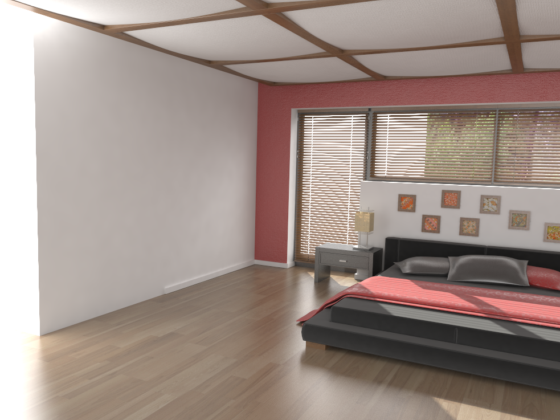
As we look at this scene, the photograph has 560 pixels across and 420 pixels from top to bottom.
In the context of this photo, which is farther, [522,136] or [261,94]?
[261,94]

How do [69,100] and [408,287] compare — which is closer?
[69,100]

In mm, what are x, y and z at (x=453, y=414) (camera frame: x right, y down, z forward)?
(990, 1163, 2880)

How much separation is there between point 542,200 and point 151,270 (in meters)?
4.08

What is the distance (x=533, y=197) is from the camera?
5277 mm

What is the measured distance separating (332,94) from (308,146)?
2.59 ft

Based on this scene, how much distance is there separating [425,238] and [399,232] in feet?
1.00

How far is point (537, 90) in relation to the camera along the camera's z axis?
5278 millimetres

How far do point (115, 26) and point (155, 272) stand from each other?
2422 mm

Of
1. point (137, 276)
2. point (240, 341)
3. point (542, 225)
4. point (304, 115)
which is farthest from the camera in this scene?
point (304, 115)

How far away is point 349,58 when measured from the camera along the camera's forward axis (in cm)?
465

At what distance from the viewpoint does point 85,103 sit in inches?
165

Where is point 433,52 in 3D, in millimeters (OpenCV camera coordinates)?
(1290, -1328, 4268)

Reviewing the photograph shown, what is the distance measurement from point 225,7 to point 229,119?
116 inches

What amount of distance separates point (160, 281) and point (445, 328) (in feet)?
9.60

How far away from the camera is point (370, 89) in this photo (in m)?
6.07

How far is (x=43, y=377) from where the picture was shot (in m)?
3.20

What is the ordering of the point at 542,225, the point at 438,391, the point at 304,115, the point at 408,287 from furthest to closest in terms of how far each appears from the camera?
1. the point at 304,115
2. the point at 542,225
3. the point at 408,287
4. the point at 438,391

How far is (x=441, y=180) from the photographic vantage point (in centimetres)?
593

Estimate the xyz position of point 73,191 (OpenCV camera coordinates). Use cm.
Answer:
(-170, -15, 414)

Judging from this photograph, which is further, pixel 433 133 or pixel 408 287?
pixel 433 133

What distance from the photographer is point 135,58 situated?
469 cm

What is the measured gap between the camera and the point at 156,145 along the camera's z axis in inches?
198
